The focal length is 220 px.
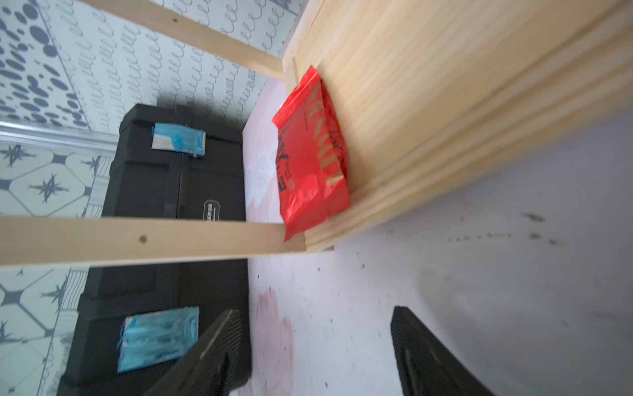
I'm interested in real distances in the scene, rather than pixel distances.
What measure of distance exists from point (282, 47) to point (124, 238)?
0.310 metres

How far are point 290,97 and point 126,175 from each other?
27.5 centimetres

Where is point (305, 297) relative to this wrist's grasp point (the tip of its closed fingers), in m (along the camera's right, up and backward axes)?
(-0.008, -0.034, -0.099)

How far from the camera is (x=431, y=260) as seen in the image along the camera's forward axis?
0.342 ft

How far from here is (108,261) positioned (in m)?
0.100

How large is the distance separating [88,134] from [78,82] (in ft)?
0.444

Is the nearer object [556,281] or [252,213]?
[556,281]

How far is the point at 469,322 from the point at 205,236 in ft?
0.429

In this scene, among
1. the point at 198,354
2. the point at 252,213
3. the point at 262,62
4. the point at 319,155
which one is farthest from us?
the point at 252,213

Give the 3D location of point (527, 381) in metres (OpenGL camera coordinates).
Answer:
(0.072, -0.059, -0.074)

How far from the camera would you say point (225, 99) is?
16.41 inches

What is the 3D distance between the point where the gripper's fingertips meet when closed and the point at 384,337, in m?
0.053

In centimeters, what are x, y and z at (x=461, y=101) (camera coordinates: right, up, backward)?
(5.3, 3.1, -7.9)

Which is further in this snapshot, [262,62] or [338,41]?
[262,62]

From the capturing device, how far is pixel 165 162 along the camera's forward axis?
325 millimetres

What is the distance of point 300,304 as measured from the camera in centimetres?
20.0

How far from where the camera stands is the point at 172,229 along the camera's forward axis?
0.382 ft

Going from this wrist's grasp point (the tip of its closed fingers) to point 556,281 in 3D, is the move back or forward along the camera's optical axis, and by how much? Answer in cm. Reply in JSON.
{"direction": "back", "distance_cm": 2.5}

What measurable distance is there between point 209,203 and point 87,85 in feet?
0.900

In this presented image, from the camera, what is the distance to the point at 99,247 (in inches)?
3.90

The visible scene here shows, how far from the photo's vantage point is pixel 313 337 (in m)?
0.180

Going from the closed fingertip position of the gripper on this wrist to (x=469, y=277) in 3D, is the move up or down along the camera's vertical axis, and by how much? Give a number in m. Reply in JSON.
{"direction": "up", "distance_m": 0.019}

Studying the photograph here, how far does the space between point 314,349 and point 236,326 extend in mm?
110

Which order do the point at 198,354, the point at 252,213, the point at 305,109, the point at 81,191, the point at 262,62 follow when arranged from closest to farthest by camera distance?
the point at 198,354 → the point at 305,109 → the point at 262,62 → the point at 252,213 → the point at 81,191

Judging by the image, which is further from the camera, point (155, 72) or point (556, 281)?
point (155, 72)

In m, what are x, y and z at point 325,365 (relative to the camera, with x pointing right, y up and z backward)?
(0.009, -0.118, -0.163)

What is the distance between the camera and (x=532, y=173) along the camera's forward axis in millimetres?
77
